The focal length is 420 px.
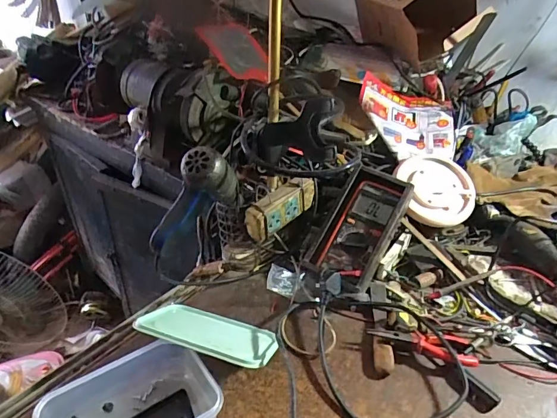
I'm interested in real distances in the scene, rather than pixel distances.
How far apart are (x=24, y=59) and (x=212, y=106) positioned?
2.652ft

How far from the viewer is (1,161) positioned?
166.6cm

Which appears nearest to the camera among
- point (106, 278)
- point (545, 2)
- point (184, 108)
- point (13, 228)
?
point (184, 108)

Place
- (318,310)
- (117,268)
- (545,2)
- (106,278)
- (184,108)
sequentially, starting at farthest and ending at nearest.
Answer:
(106,278) → (117,268) → (545,2) → (184,108) → (318,310)

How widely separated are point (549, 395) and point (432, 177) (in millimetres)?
383

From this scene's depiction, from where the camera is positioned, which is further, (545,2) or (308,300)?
(545,2)

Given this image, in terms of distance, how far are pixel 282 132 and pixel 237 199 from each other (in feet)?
0.696

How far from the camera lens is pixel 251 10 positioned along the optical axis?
1034 millimetres

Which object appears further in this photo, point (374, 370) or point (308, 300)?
point (308, 300)

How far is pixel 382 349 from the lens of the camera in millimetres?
582

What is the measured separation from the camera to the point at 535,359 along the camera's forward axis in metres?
0.589

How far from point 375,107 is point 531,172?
1.107 ft

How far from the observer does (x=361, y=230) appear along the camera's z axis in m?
0.684

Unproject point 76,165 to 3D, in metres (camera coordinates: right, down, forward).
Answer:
(-0.583, -0.126, 1.222)

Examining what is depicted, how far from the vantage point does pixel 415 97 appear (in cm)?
90.6

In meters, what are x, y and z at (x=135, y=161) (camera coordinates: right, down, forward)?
(-0.337, -0.113, 0.997)

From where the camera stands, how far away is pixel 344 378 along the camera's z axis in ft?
1.839

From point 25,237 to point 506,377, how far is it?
5.272 ft

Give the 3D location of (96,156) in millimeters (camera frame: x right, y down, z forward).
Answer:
(-488, -139, 1133)

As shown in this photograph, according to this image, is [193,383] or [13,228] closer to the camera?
[193,383]

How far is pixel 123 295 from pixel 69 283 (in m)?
0.457

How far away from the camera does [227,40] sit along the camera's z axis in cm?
86.3

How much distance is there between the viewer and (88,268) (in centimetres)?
159.9
